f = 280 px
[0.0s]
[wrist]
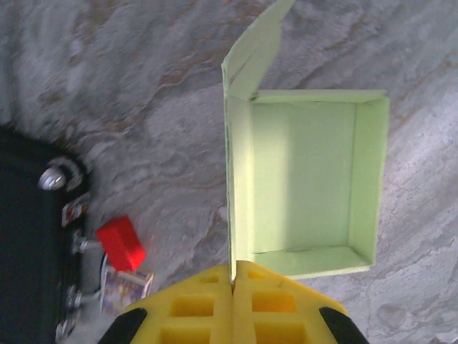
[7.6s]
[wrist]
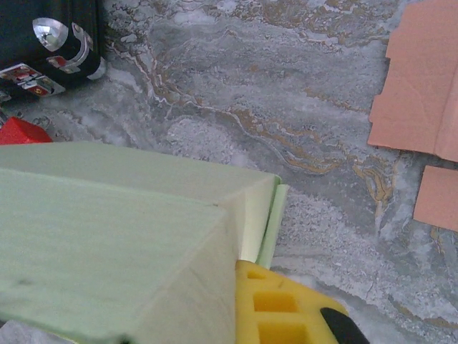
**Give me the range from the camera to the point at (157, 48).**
244mm

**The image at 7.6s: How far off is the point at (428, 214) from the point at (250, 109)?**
135mm

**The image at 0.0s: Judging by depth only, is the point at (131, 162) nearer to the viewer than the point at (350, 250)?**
no

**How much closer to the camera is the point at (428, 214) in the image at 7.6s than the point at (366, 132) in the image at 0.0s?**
74mm

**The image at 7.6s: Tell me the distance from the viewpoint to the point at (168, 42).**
242mm

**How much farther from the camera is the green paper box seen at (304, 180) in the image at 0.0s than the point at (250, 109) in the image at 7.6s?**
47mm

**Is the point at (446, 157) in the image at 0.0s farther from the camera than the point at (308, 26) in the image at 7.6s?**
yes

